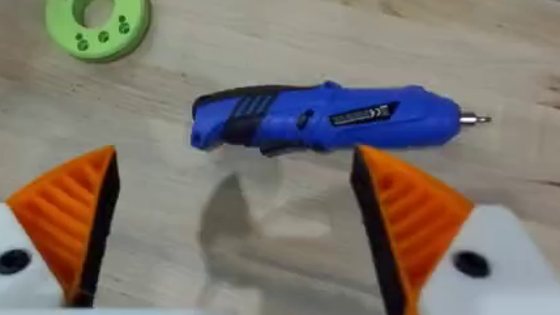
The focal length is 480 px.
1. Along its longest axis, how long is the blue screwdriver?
19.7 centimeters.
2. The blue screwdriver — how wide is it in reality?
It's about 4.9 centimeters across.
